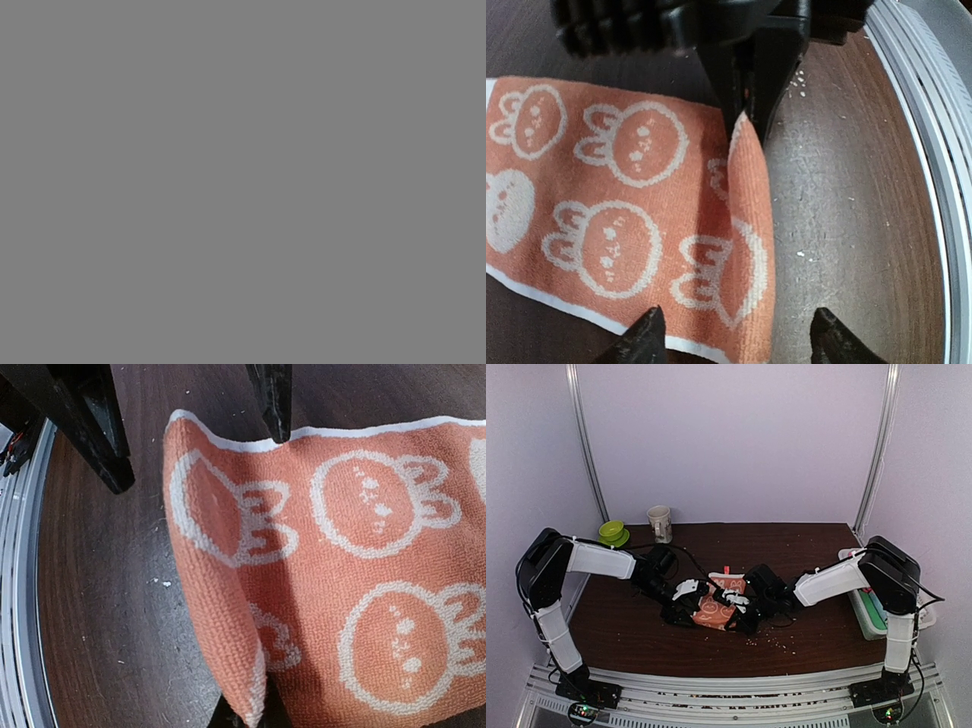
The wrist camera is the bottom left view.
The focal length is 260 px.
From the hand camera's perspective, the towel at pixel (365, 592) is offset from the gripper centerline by 3.6 cm up.
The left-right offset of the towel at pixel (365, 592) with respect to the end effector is 4.1 cm right.
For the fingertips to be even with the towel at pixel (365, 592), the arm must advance 1.0 cm.
